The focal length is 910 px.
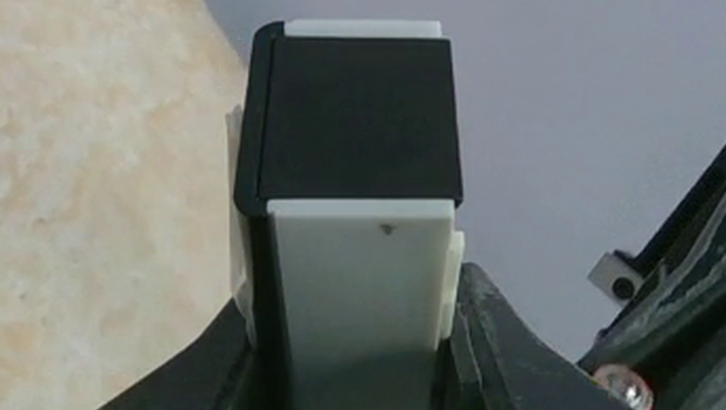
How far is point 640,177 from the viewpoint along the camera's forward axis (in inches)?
32.36

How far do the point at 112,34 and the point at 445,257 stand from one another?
2.003 ft

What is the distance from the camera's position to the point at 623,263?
0.798ft

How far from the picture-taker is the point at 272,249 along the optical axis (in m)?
0.09

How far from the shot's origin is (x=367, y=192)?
0.09m

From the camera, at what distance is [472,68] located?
0.82 meters

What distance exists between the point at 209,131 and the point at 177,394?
63.8 cm

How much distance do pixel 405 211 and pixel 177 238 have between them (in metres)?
0.56

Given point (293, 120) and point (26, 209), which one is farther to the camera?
point (26, 209)

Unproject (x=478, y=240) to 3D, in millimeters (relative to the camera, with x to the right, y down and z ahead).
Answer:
(114, 34, 895)

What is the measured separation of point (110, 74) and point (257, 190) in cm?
58.1

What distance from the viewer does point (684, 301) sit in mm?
170

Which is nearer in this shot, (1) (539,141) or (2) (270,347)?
(2) (270,347)

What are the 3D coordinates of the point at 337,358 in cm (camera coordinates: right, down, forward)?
(-0.3, 1.8, 10.9)

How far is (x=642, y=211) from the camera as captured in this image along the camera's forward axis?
83.5 centimetres

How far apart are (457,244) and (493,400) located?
0.02 m

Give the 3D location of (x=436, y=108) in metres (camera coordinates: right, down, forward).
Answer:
(0.008, -0.010, 0.097)

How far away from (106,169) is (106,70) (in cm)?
8.2

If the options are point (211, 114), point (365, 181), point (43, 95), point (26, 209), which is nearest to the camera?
point (365, 181)

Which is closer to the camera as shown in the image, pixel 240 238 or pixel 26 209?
pixel 240 238

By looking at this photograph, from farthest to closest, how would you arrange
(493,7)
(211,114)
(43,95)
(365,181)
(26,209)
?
1. (493,7)
2. (211,114)
3. (43,95)
4. (26,209)
5. (365,181)

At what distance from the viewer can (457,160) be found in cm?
9.3

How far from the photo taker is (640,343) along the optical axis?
164mm
